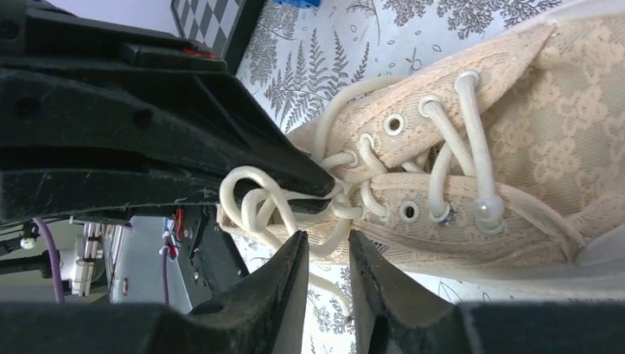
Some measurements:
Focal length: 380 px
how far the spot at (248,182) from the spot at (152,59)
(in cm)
6 centimeters

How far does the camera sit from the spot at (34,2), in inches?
7 inches

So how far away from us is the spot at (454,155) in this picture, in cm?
13 centimeters

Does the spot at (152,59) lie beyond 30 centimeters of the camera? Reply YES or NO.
NO

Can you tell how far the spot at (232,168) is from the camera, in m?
0.15 meters

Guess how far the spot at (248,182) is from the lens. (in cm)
16 centimeters

